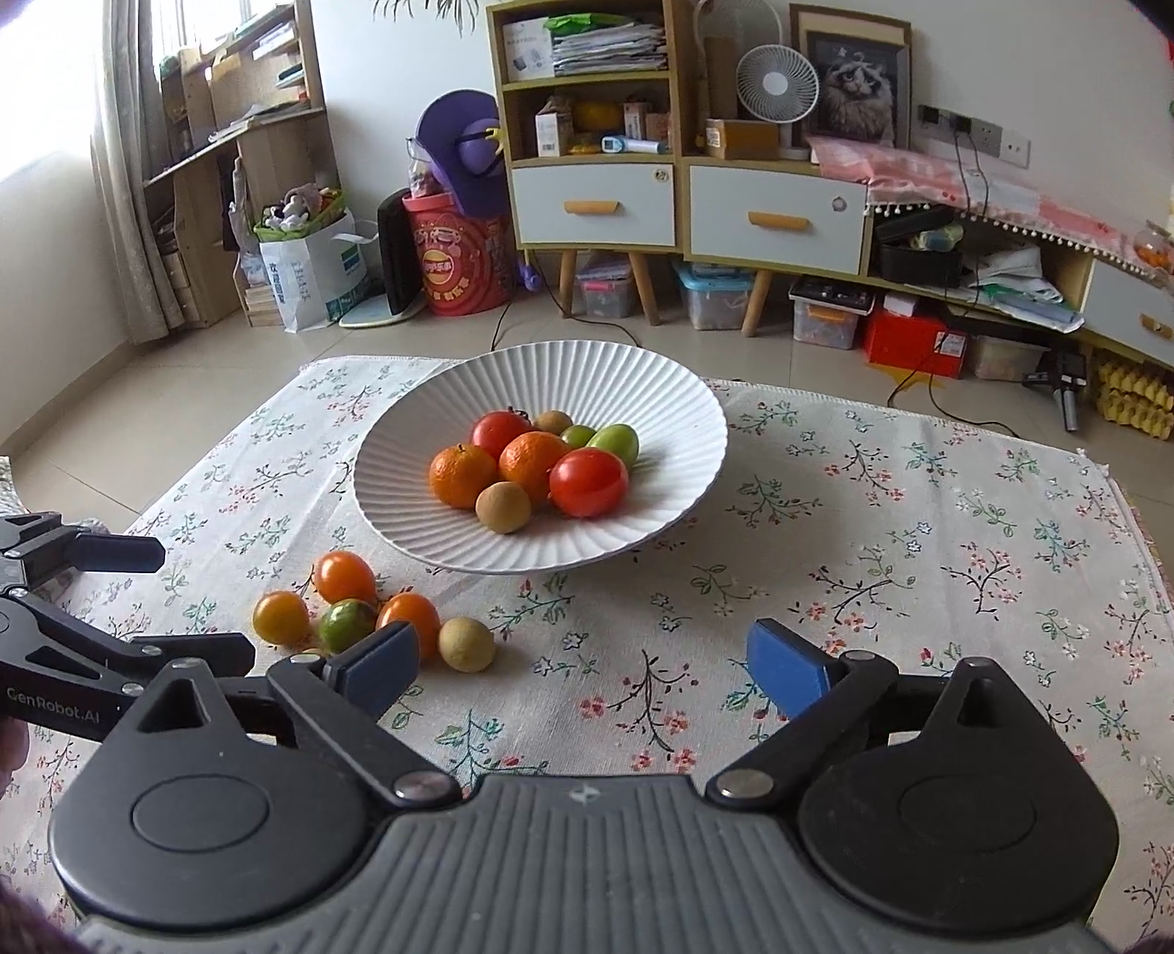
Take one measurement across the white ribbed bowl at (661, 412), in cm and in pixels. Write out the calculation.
Physical size ~ 20.0 cm
Opposite edges: (356, 501), (724, 415)
Size in the image = sqrt((724 - 356)**2 + (501 - 415)**2) = 378 px
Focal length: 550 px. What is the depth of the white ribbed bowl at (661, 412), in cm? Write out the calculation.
Distance from the camera = focal length * physical size / size in the image = 550 * 20.0 / 378 = 29.1 cm
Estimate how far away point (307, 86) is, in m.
1.21
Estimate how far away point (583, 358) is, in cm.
36.3
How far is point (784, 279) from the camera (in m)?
1.08
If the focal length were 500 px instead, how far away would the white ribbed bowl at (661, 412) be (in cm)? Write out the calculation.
Distance from the camera = focal length * physical size / size in the image = 500 * 20.0 / 378 = 26.5 cm
